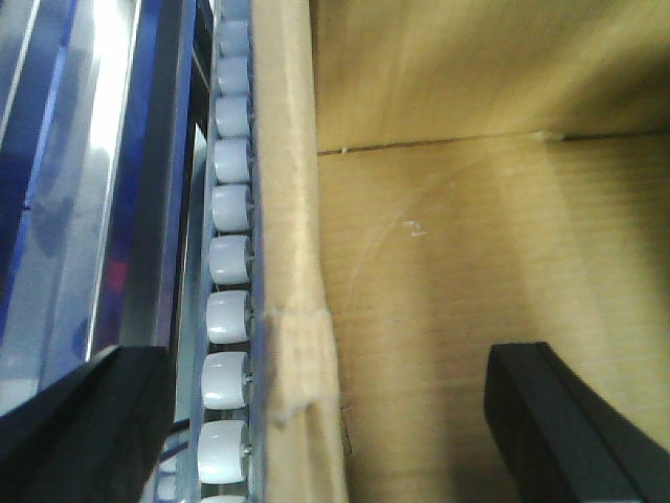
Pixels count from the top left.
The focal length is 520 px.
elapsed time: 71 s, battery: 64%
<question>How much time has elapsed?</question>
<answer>71 seconds have elapsed.</answer>
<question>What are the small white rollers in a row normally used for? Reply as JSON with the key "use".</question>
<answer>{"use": "letting boxes or other items roll along smoothly"}</answer>
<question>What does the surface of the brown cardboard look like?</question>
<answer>It is plain brown and mostly smooth, with a small pale mark on it.</answer>
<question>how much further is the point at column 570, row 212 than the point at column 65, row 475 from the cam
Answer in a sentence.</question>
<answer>The point at column 570, row 212 is 23.9 centimeters farther back.</answer>
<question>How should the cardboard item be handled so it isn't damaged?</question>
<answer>Grip it gently and avoid squeezing hard, because cardboard can crush or bend.</answer>
